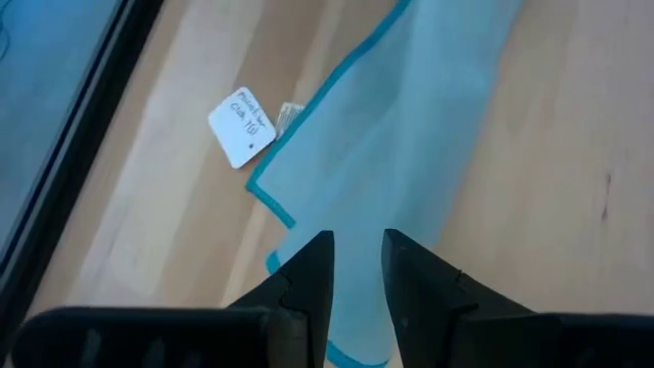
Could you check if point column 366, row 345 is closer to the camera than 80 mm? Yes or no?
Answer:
no
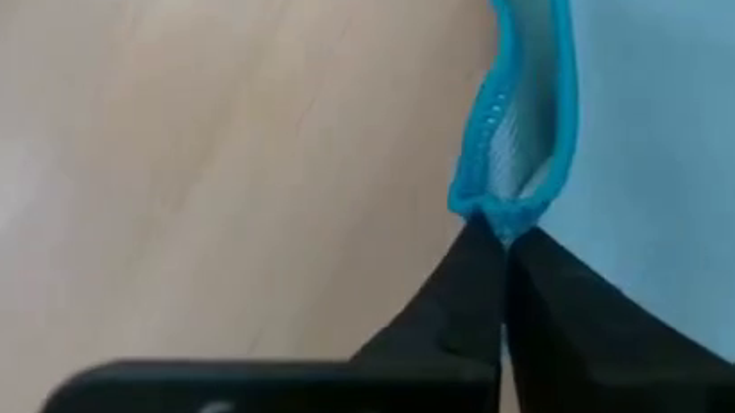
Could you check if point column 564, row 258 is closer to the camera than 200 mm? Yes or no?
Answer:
yes
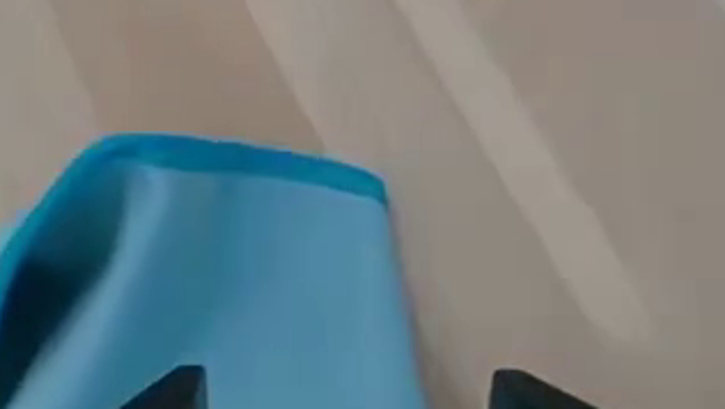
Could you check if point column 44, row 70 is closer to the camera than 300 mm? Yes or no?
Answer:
yes
